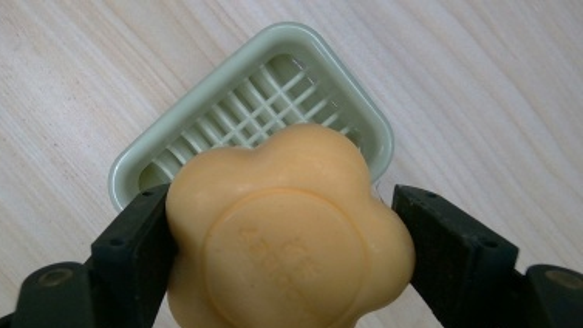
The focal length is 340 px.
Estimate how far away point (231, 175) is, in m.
0.076
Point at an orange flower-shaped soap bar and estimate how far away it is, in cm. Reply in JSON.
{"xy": [294, 259], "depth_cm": 7.2}
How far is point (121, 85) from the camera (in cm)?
18.3
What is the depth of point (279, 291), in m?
0.074
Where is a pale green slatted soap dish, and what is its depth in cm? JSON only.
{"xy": [283, 84], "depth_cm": 16.8}
